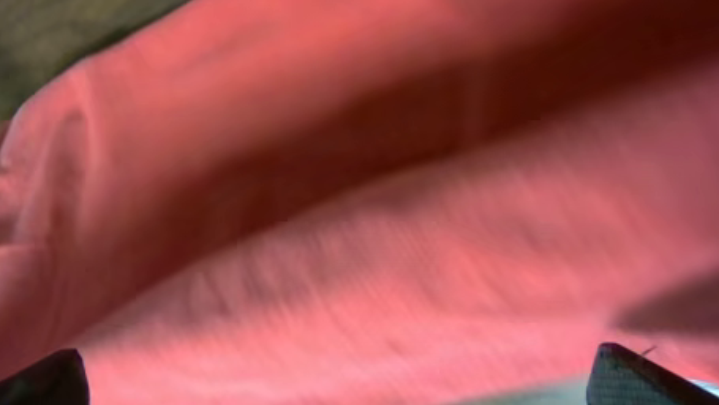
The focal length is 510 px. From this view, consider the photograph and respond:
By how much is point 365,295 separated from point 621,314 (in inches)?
2.61

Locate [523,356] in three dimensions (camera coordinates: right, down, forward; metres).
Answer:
(0.046, 0.044, 0.148)

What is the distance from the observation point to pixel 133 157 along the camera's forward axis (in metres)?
0.242

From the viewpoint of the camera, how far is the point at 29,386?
0.251ft

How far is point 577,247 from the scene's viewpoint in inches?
4.94

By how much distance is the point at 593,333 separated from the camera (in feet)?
0.445

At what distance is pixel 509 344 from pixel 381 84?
0.084 meters

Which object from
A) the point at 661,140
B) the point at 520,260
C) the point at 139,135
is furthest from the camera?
the point at 139,135

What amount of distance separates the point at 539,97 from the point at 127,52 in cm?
18.8

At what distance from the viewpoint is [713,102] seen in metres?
0.104

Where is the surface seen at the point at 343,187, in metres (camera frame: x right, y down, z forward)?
(-0.006, -0.005, 0.174)

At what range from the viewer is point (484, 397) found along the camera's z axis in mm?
182

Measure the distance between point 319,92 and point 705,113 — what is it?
109mm

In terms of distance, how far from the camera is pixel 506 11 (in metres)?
0.127

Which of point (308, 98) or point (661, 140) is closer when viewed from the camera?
point (661, 140)

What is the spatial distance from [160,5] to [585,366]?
0.205 metres

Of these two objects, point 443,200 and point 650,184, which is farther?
point 443,200

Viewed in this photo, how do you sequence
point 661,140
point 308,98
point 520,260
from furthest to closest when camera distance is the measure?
point 308,98, point 520,260, point 661,140

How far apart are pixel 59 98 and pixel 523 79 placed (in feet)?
0.795

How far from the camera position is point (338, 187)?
0.176 meters

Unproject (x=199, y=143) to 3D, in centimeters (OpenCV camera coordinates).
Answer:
(-6.8, -2.5, 21.6)

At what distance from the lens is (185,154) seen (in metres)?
0.223

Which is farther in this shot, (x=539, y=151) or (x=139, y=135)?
(x=139, y=135)
